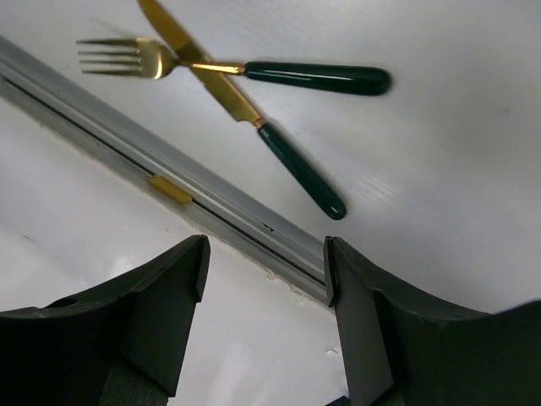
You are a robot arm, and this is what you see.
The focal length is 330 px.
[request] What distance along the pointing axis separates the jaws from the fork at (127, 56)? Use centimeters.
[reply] About 13.4 cm.
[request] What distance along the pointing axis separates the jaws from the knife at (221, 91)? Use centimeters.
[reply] About 10.7 cm.
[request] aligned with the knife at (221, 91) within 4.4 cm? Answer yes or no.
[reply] yes
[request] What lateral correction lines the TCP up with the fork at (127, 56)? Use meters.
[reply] 0.096 m left, more or less.
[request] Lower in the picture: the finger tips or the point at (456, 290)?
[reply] In the picture, the point at (456, 290) appears lower than the finger tips.
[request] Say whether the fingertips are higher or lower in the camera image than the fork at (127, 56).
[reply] In the camera image, the fingertips appear lower than the fork at (127, 56).
